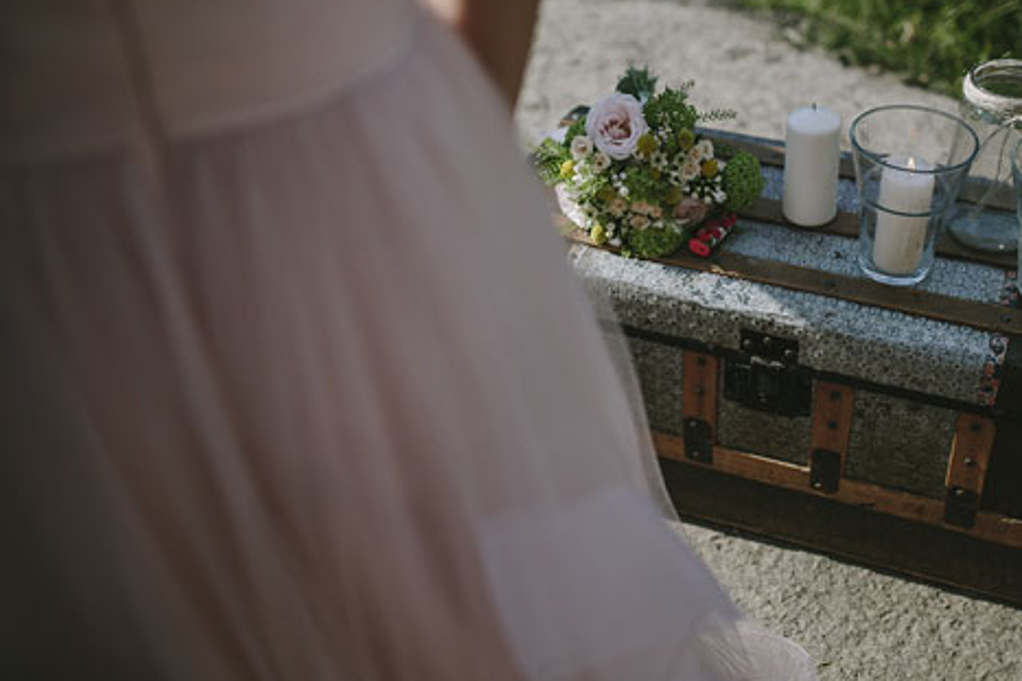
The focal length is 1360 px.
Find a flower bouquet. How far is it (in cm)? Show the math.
Position in the image: (644, 167)
Opposite edges: (535, 152), (760, 185)
Size in pixels = sqrt((760 - 535)**2 + (185 - 152)**2) = 227 px
True size ~ 23.8 cm
Distance = focal length * true size / size in pixels = 1360 * 23.8 / 227 = 142.6 cm
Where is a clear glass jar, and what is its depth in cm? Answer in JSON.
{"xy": [999, 134], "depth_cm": 146.5}
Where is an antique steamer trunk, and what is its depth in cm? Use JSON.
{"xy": [883, 397], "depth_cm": 134.3}
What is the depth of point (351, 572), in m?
0.897
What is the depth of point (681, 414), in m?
1.450
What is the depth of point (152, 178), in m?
0.831
